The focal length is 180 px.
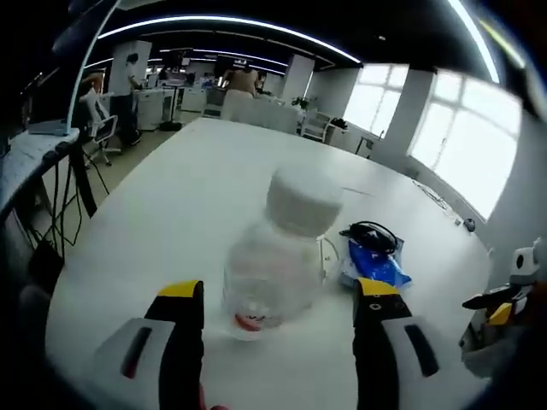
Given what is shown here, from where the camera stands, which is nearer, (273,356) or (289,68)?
(273,356)

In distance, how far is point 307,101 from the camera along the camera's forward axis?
10.586 ft

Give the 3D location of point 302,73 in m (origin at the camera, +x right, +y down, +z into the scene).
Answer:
(0.774, -4.248, 4.770)

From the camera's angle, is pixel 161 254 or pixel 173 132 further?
pixel 173 132

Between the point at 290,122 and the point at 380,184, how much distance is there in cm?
71.9

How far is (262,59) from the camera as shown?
15.646 feet

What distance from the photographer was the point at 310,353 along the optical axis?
0.479 ft

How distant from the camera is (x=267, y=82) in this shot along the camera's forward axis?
5.389 m

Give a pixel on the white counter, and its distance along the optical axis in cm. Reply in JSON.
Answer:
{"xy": [171, 205], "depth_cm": 27.5}

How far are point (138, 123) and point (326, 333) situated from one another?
3.859 m

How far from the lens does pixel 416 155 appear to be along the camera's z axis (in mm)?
2193

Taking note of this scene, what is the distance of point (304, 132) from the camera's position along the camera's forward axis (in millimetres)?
3189

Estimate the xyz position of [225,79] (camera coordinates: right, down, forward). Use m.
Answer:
(-0.803, -1.848, 2.126)

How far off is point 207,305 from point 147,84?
5.285 m

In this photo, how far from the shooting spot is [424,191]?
3.753ft

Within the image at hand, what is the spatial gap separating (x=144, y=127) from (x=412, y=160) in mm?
4739

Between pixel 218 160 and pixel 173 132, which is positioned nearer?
pixel 218 160

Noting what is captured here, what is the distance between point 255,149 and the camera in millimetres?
616
